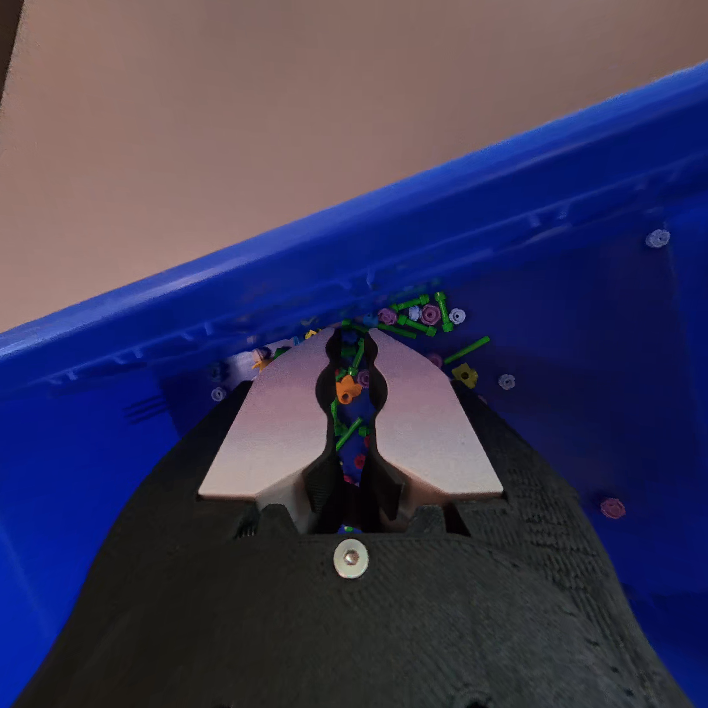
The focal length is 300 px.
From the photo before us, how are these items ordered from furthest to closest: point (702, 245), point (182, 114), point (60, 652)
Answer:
point (182, 114), point (702, 245), point (60, 652)

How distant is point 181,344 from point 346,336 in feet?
0.246

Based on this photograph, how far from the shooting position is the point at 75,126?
0.156 meters

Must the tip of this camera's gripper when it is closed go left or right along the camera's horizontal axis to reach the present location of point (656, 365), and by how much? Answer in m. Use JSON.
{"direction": "right", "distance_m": 0.140}

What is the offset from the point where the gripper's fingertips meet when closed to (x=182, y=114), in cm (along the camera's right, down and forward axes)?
(-8.5, -11.1, 0.6)

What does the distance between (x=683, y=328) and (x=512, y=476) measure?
0.451 feet

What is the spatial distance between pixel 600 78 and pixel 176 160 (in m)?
0.200

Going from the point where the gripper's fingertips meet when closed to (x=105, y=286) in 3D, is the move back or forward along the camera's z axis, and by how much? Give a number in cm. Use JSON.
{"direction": "forward", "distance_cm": 2.4}

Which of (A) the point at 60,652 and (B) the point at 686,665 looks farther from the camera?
(B) the point at 686,665

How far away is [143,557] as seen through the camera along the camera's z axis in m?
0.053

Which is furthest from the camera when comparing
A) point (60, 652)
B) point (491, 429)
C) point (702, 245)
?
point (702, 245)

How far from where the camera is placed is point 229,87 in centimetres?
14.5

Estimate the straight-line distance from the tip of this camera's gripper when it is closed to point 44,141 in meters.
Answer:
0.196

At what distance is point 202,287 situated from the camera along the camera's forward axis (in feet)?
0.190

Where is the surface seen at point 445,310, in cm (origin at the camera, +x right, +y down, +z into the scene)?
(4.3, -2.1, 14.1)

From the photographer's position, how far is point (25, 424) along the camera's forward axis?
0.110 metres

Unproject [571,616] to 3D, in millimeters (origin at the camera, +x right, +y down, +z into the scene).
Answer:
(31, 38, 43)

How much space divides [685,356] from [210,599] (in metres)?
0.198

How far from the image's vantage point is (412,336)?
0.474ft

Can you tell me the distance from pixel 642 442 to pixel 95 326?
0.213 metres

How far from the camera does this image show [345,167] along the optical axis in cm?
14.4

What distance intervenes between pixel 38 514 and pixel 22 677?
0.047 m

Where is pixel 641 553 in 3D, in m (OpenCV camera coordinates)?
(0.144, 0.100, 0.149)

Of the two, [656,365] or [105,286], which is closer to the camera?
[656,365]

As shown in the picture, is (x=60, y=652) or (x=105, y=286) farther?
(x=105, y=286)

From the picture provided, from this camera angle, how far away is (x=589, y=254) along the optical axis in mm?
135

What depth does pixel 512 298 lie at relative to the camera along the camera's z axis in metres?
0.141
